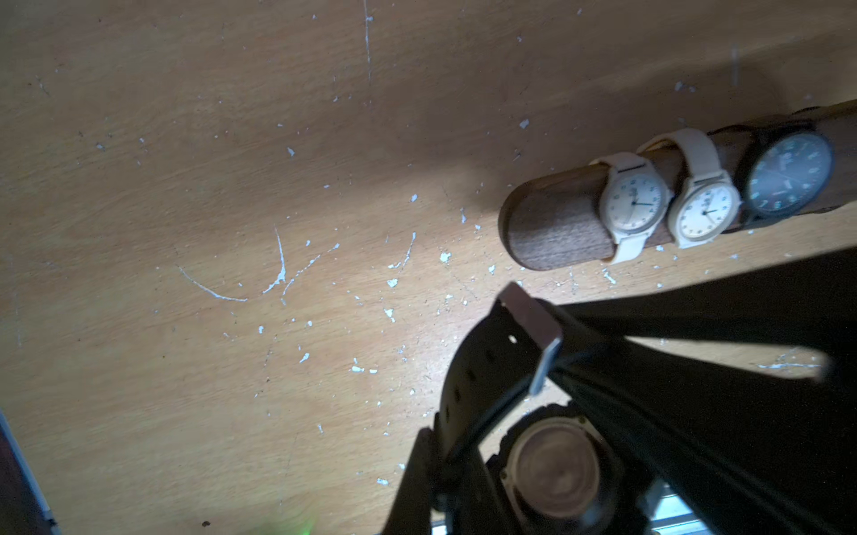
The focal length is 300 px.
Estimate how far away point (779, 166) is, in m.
0.15
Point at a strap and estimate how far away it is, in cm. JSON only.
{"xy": [692, 140], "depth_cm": 15.4}
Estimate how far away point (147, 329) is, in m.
0.27
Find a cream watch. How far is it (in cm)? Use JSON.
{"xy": [635, 197], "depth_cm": 15.4}
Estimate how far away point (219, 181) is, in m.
0.25
